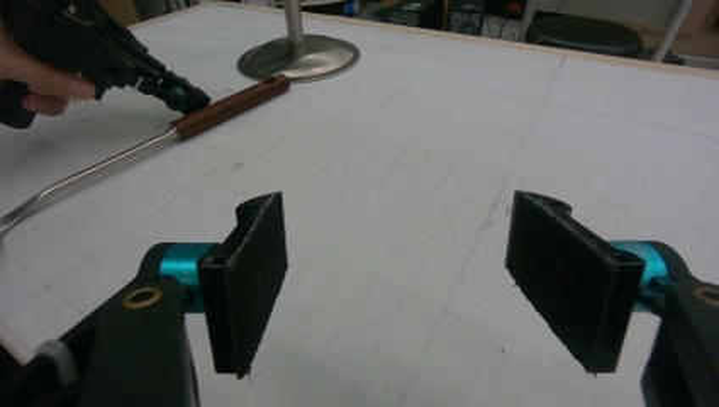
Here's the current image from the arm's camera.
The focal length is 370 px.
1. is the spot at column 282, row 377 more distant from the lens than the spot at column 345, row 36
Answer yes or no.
no
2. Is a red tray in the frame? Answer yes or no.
no
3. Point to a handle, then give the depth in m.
column 233, row 104, 0.337 m
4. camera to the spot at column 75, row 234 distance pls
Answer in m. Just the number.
0.233
